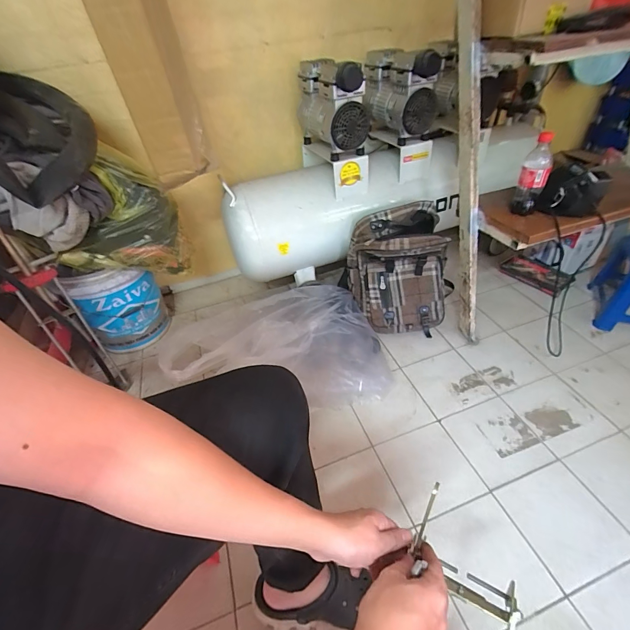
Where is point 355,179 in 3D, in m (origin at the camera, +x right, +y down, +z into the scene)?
(0.124, -0.419, 1.041)

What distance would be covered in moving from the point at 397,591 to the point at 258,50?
1234mm

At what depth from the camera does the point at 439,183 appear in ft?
3.736

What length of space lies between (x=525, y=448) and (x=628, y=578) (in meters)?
0.262

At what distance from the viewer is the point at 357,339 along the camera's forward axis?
3.266 feet

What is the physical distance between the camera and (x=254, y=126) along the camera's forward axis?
3.761ft

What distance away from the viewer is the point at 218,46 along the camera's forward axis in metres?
0.964

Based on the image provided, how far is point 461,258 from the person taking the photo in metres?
1.018

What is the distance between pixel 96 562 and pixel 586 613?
0.793 metres

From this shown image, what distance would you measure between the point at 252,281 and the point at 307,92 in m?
0.725

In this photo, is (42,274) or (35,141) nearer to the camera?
(35,141)

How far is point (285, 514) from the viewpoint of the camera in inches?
13.39

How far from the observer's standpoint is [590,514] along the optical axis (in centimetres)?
69.7

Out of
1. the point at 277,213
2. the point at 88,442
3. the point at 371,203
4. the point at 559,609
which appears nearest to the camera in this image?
the point at 88,442

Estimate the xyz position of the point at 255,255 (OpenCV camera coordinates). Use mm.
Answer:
(-199, -199, 1126)

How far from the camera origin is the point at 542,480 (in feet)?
2.488

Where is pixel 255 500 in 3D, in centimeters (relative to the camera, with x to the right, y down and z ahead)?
(-5.8, 18.1, 32.8)

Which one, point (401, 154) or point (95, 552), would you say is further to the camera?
point (401, 154)

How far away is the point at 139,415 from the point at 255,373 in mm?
178

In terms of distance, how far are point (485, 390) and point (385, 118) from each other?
88.4 cm

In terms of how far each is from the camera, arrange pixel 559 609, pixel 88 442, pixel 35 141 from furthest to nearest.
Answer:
1. pixel 35 141
2. pixel 559 609
3. pixel 88 442

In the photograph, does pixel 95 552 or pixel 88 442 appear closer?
pixel 88 442

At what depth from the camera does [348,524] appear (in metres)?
0.373
